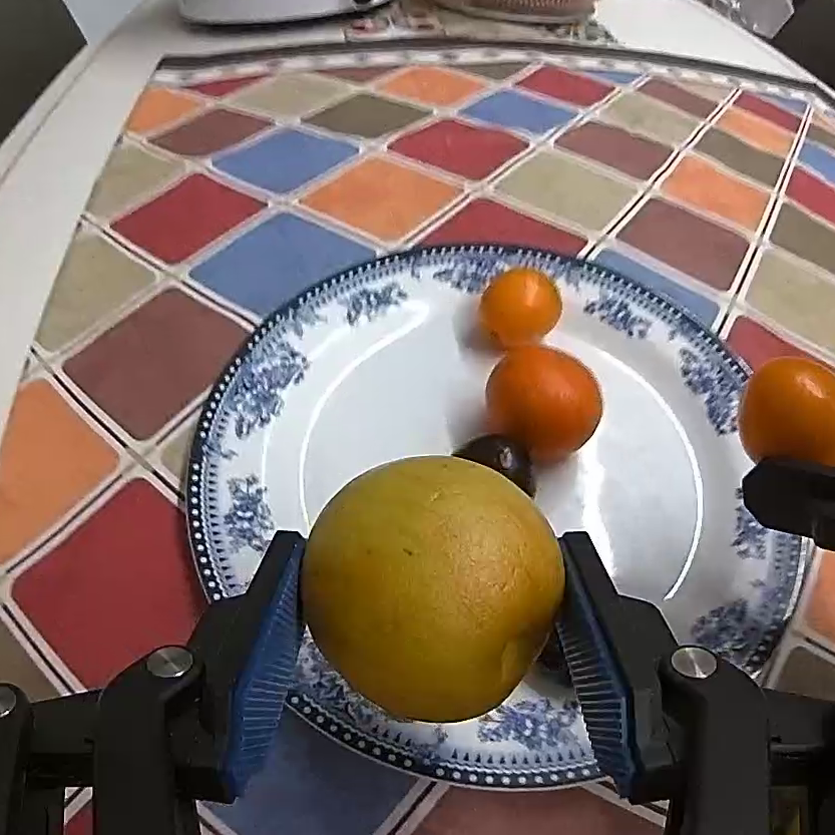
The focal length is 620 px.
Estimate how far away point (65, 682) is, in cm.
15.3
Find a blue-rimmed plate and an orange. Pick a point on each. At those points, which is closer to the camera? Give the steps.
Blue-rimmed plate: pixel (373, 371), depth ~ 23.5 cm
Orange: pixel (545, 398), depth ~ 19.5 cm
Depths: 19.5 < 23.5
Answer: orange
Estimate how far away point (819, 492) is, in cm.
11.6
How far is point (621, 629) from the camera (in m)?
0.083
